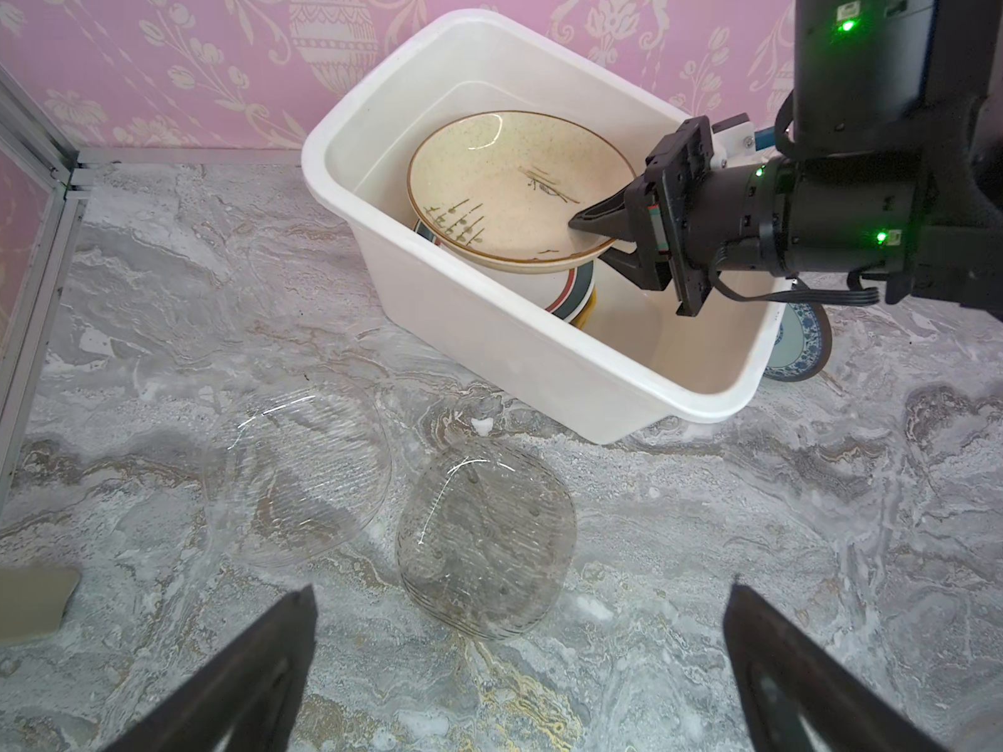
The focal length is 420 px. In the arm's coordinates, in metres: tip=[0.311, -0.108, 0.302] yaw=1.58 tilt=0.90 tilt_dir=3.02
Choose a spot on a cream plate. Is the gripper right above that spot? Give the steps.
Cream plate: at (501, 176)
Going straight down, the gripper lands at: (459, 583)
Offset right in the image ≈ 0.015 m
Offset up in the image ≈ 0.295 m
Image right, in the arm's axes = (cos(yaw), sin(yaw)) = (cos(1.58), sin(1.58)) = (-0.009, 1.000)
Image up, in the arm's axes = (-sin(yaw), cos(yaw)) = (-1.000, -0.009)
Move = offset right * image right + offset up * image up = 0.015 * (-0.009, 1.000) + 0.295 * (-1.000, -0.009) = (-0.295, 0.012) m
Target = tip + move = (0.311, -0.108) + (-0.295, 0.012) = (0.016, -0.096) m
Distance to move = sqrt((-0.295)^2 + 0.012^2) = 0.295 m
Lined up (within 0.02 m)? 0.295 >= 0.02, so no
